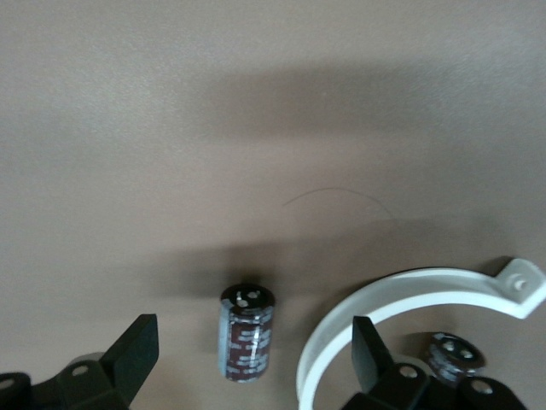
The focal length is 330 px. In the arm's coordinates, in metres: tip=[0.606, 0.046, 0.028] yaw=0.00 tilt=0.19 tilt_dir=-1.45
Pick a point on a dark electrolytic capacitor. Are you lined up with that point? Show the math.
Dark electrolytic capacitor: at (247, 303)
Spot straight below the gripper: (255, 325)
Offset right in the picture ≈ -0.004 m
Offset up in the picture ≈ 0.008 m
Picture right, in the arm's axes = (cos(yaw), sin(yaw)) = (cos(0.00), sin(0.00)) = (1.000, 0.000)
Picture up, in the arm's axes = (-sin(yaw), cos(yaw)) = (0.000, 1.000)
Move = offset right × picture right + offset up × picture up = -0.004 × (1.000, 0.000) + 0.008 × (0.000, 1.000) = (-0.004, 0.008) m
Goal = tip + move = (0.606, 0.046) + (-0.004, 0.008) = (0.602, 0.054) m
Length of the move = √((-0.004)² + 0.008²) = 0.009 m
Lined up (within 0.02 m)? 0.009 < 0.02, so yes
